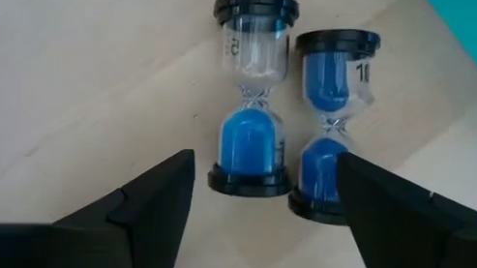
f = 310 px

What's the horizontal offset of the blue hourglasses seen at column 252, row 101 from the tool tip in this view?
Left: 1 mm.
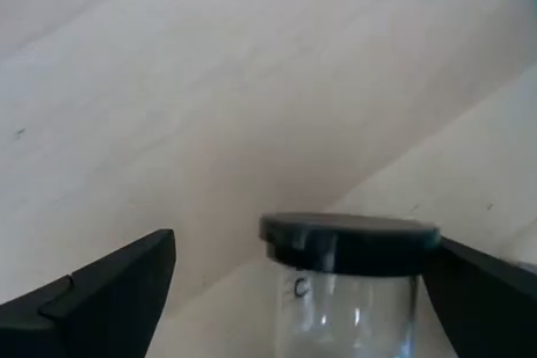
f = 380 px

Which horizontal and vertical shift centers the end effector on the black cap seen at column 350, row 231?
Right: 10 mm, then up: 16 mm.
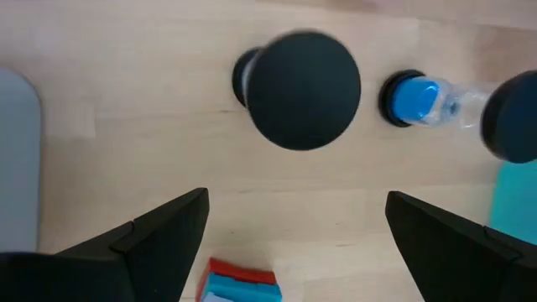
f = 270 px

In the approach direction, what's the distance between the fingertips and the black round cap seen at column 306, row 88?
6 mm.
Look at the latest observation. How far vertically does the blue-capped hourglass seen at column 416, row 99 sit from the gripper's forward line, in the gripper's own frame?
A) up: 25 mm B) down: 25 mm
A
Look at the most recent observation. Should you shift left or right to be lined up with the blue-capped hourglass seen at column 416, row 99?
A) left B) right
B
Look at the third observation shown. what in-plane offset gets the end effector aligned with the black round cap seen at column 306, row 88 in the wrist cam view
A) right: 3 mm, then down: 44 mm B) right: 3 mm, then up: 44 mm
B
